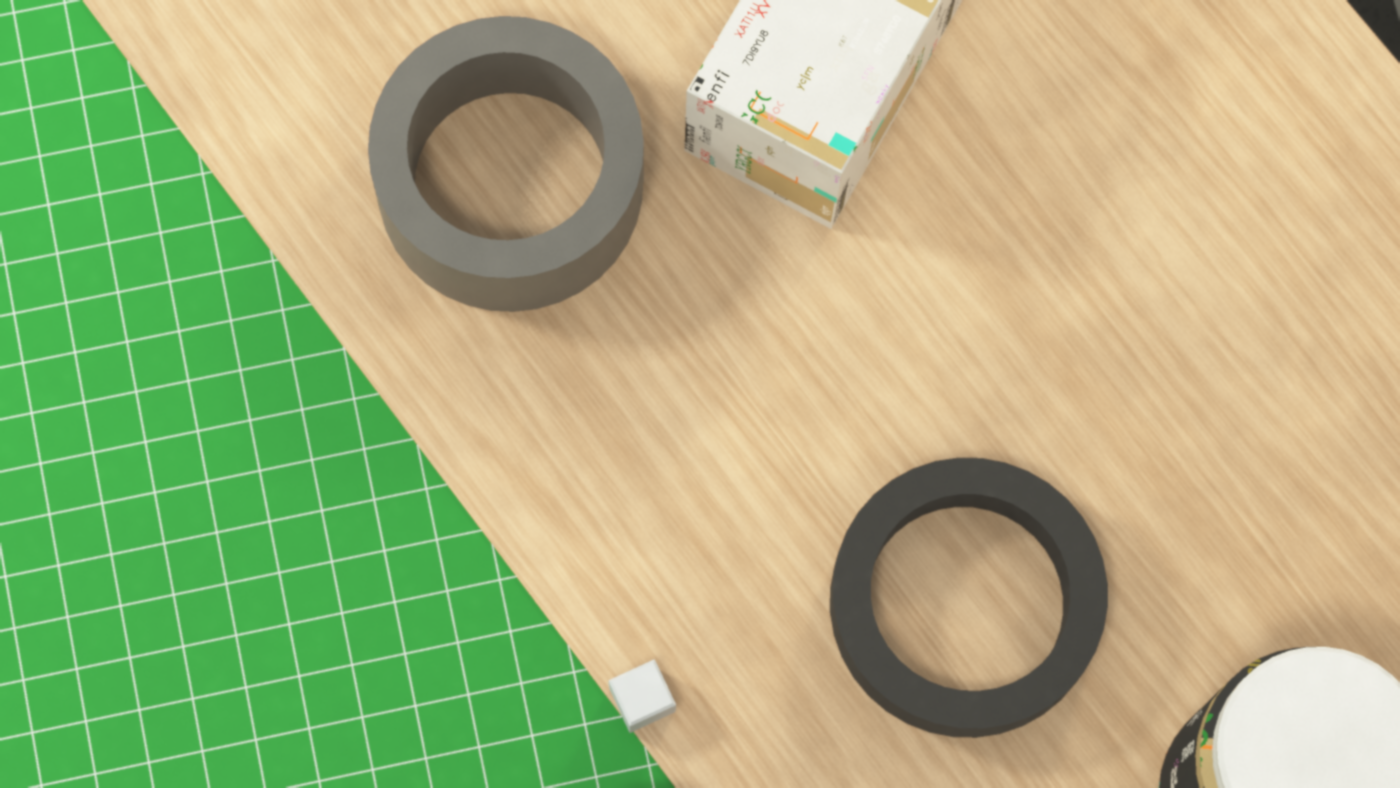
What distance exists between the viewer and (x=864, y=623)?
129.0 cm

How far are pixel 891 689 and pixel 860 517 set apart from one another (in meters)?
0.067

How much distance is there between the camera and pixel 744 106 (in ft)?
4.227

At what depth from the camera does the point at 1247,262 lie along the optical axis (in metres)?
1.353

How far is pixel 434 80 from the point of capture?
4.315ft

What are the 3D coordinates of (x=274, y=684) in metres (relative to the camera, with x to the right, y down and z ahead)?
(-0.163, 0.111, 1.306)

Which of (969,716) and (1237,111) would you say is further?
(1237,111)

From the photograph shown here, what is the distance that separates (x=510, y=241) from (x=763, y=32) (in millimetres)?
125

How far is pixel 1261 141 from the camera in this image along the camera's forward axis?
136.6 centimetres

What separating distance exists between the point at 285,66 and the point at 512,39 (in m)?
0.105

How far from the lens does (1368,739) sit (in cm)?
118.1

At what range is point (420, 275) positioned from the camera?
52.73 inches

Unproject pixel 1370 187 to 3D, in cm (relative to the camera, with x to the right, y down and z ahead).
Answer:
(26.8, -8.2, 136.2)

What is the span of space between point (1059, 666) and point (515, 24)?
32.3cm

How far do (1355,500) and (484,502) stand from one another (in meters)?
0.339

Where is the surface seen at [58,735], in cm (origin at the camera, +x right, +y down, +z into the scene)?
(-24.4, 13.0, 129.9)

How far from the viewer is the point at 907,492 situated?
1.303m

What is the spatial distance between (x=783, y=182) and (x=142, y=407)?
0.265 meters

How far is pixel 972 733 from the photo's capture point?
1294 millimetres
